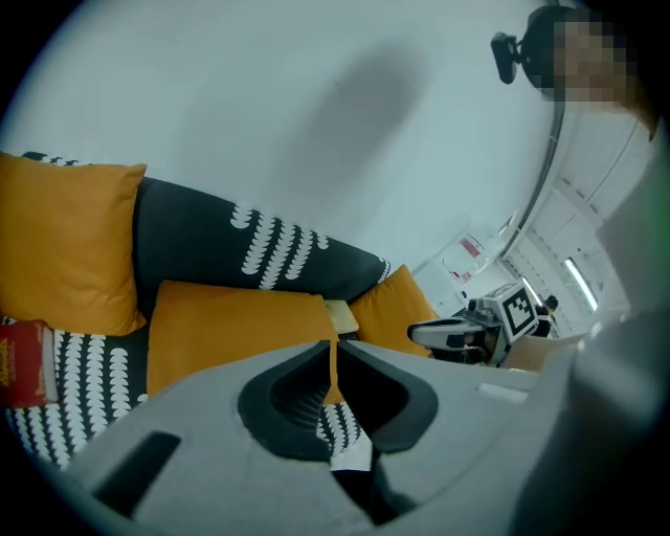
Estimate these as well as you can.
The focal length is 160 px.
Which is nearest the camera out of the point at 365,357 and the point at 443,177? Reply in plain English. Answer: the point at 365,357
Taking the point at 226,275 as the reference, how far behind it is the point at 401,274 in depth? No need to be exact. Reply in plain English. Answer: The point at 401,274 is 361 millimetres farther back.
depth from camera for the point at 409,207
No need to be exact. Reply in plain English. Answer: Somewhere near 624 millimetres.
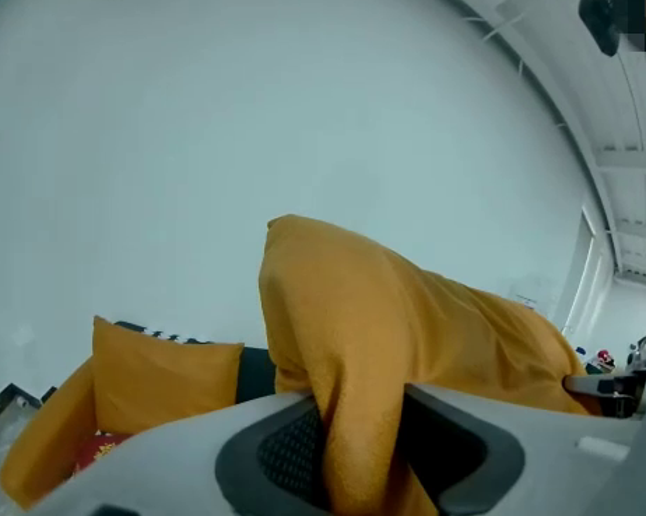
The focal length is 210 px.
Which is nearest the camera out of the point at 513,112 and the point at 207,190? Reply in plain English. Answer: the point at 207,190
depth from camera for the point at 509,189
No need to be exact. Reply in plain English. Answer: Somewhere near 972 millimetres.
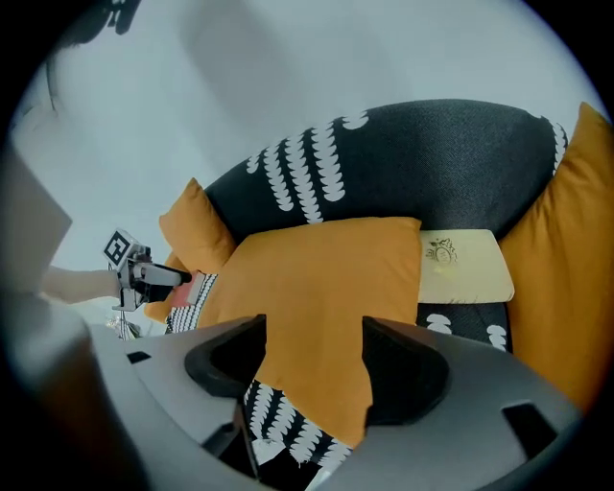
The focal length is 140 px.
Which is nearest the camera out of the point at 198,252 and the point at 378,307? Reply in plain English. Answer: the point at 378,307
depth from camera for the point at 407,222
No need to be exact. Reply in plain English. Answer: Somewhere near 239 millimetres.
